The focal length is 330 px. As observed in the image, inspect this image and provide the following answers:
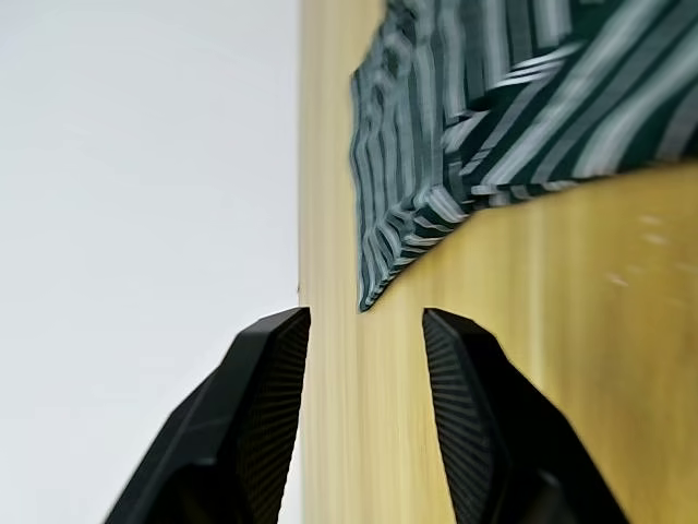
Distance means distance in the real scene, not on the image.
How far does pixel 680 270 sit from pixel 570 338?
0.153ft

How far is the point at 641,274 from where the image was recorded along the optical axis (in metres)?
0.126

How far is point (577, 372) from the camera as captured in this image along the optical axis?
0.143 m

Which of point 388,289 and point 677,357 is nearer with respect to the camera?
point 677,357

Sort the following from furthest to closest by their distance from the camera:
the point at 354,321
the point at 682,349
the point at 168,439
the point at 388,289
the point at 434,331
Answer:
the point at 354,321
the point at 388,289
the point at 682,349
the point at 434,331
the point at 168,439

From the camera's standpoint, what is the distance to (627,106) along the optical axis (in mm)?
126

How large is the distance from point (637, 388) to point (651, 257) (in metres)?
0.050

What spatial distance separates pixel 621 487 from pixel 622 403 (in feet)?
0.111

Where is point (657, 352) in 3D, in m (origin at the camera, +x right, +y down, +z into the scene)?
(0.110, 0.025, 0.120)

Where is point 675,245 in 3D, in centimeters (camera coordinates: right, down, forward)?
(11.4, -1.4, 11.7)

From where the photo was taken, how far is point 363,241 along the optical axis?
1.198ft

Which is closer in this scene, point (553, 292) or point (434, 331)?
point (434, 331)

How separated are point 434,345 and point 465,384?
23 millimetres

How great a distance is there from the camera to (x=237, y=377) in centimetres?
6.3

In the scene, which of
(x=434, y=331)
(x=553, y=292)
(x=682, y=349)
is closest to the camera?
(x=434, y=331)

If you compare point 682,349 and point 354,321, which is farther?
point 354,321

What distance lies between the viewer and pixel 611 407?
132mm

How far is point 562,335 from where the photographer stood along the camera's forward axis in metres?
0.149

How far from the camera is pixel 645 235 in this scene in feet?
0.412

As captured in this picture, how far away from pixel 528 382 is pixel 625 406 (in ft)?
0.331

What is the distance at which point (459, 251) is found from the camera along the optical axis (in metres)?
0.212

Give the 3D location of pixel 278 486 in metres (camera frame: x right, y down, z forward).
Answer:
(-0.016, 0.043, 0.069)
